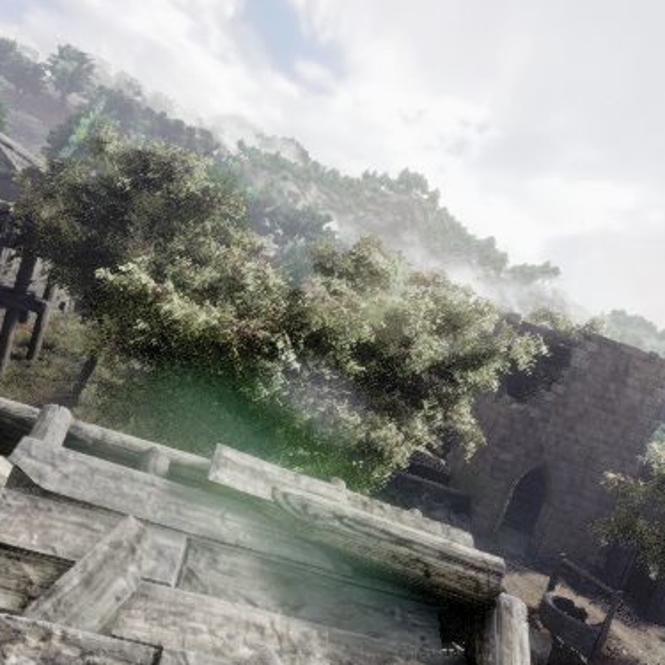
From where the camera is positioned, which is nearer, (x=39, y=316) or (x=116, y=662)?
(x=116, y=662)

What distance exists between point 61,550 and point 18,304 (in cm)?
1867

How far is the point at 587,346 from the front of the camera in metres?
22.8

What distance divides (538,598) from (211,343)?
50.7 feet

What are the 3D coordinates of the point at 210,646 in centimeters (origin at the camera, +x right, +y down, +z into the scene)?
(-74, 193, 344)

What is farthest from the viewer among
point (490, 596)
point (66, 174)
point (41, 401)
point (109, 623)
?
point (41, 401)

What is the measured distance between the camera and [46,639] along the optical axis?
3.08 m

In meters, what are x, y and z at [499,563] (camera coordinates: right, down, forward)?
(1.29, 1.78, 4.28)

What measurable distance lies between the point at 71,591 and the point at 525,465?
22.2 metres

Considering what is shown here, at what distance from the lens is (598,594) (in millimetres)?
23826

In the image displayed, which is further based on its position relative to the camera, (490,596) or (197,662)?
(490,596)

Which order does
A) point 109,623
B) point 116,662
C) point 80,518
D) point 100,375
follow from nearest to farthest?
point 116,662
point 109,623
point 80,518
point 100,375

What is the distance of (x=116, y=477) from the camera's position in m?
4.08

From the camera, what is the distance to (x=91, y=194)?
63.5ft

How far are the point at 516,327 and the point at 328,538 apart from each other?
2388 cm

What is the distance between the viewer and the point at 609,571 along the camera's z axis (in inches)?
964

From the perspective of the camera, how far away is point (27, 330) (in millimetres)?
25764

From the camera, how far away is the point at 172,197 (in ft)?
58.2

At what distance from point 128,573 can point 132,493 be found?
1.98 feet

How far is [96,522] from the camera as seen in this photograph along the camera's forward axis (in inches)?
149

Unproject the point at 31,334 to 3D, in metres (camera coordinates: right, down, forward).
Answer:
(-13.23, 0.14, 25.50)

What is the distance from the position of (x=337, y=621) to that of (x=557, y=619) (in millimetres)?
15525

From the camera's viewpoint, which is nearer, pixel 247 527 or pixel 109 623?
pixel 109 623
